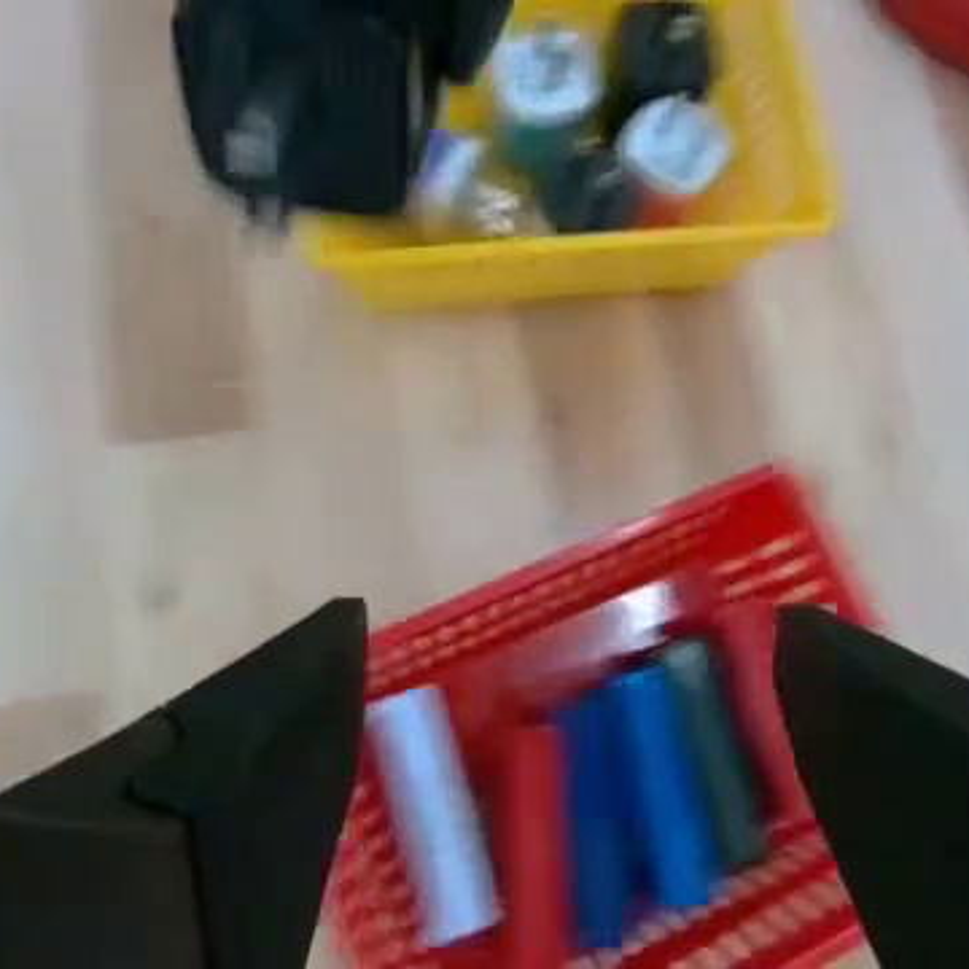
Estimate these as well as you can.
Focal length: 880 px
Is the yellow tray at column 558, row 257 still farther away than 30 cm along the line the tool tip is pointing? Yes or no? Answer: no
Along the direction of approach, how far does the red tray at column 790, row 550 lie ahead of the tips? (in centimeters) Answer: 11.8 cm
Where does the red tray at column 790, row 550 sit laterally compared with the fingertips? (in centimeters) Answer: 6.9 cm right
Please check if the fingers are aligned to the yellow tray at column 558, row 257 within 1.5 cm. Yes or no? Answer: no
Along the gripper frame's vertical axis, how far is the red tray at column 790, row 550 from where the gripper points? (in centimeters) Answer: 4.2 cm down
